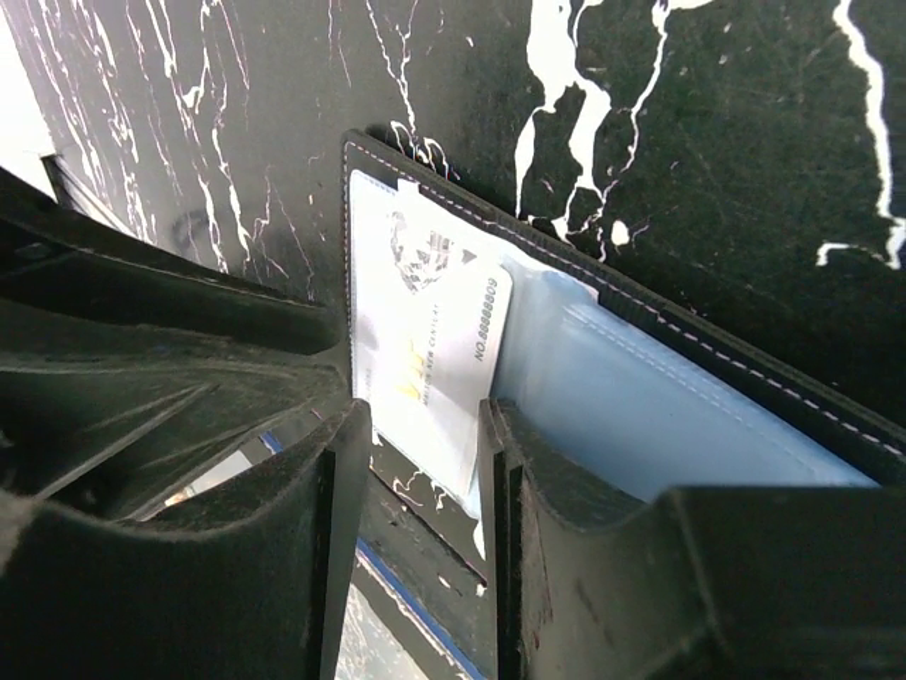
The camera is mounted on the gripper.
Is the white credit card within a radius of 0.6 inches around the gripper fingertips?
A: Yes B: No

B

